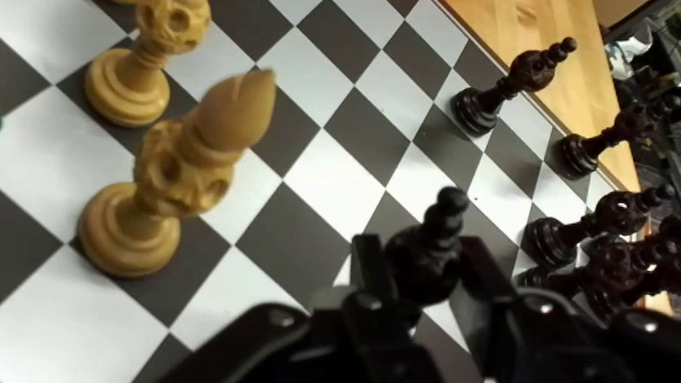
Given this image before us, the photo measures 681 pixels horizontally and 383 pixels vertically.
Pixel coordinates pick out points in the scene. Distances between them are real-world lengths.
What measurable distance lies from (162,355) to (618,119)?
298mm

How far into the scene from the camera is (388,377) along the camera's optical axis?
94 mm

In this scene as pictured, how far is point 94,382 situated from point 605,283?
209 millimetres

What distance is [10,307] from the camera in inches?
5.99

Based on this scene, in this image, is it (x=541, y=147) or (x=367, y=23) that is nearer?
(x=367, y=23)

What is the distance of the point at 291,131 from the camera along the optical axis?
9.67 inches

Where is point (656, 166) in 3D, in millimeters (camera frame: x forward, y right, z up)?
(3203, 1641, 127)

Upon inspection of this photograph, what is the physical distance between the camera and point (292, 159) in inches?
9.38

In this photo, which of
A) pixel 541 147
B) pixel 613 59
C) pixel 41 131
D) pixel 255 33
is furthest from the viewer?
pixel 613 59

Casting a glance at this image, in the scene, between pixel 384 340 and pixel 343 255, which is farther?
pixel 343 255

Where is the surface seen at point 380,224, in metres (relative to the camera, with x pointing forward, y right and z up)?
(0.252, 0.017, -0.014)

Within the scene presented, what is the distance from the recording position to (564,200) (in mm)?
355

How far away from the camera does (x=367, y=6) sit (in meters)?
0.325

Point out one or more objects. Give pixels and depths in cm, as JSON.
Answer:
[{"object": "chessboard", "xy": [333, 170], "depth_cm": 25.0}]

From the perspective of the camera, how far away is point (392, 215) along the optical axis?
259mm

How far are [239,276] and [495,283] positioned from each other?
0.297 ft

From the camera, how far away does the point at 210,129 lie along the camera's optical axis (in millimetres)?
129

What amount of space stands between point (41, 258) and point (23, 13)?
8.7 centimetres
